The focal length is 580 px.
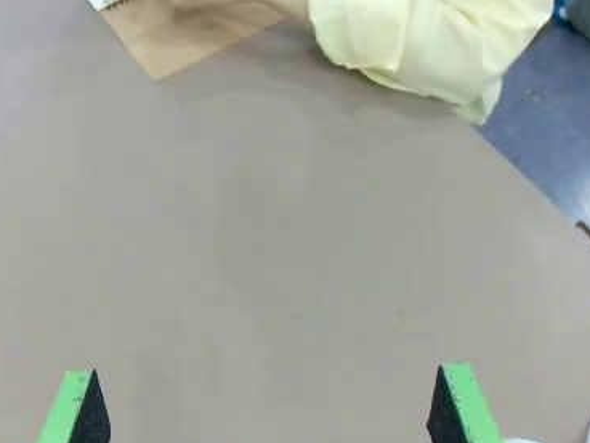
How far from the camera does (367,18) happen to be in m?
0.543

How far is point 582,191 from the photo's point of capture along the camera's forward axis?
1699mm

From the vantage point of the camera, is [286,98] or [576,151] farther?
[576,151]

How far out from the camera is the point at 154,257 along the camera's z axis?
0.497 m

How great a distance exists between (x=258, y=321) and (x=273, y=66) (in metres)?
0.281

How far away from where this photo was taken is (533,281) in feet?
1.682

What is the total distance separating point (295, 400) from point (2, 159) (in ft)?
1.206

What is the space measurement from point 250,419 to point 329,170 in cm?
24.2

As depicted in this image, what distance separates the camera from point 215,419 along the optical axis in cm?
43.6

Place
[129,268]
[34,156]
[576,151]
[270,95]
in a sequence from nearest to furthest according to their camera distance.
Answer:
[129,268]
[34,156]
[270,95]
[576,151]

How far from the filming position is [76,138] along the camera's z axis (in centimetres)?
54.9

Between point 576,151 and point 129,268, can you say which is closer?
point 129,268

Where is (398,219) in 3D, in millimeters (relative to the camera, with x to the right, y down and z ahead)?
(96, -2, 532)

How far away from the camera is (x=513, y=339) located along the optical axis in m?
0.485

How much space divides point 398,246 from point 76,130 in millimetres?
335

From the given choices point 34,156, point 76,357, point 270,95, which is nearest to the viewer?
point 76,357

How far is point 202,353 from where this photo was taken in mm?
461

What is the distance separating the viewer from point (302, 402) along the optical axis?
0.448 metres

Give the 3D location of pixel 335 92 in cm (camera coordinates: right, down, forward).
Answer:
(4.3, -13.5, 59.9)

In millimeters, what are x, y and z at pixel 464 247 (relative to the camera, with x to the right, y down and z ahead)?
(157, 24, 524)

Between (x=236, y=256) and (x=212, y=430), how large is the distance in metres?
0.152

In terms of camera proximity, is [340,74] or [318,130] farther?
[340,74]

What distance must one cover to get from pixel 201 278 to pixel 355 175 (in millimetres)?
176
